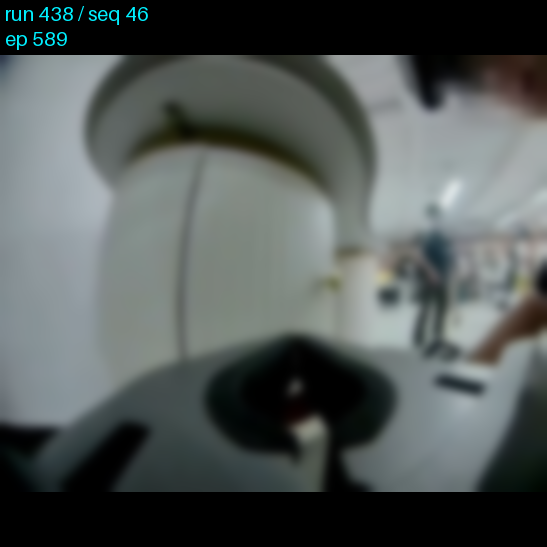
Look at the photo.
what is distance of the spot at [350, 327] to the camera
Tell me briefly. Depth: 71.2 centimetres.
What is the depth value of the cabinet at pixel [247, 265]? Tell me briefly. Looks like 12.6 centimetres.
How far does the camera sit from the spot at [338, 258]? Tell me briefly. Roughly 75.8 centimetres from the viewpoint.
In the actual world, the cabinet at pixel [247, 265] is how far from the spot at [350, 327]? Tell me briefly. approx 76.5 centimetres
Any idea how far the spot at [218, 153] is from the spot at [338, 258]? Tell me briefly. Approximately 75.3 centimetres.
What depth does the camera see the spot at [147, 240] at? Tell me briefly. That's 10.7 centimetres.
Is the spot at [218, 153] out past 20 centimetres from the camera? No.
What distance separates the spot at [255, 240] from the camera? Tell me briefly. Its depth is about 12.8 centimetres.
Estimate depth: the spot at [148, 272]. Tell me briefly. The spot at [148, 272] sits about 10.7 centimetres away.
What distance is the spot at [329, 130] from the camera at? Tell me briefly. The depth is 11.4 centimetres.
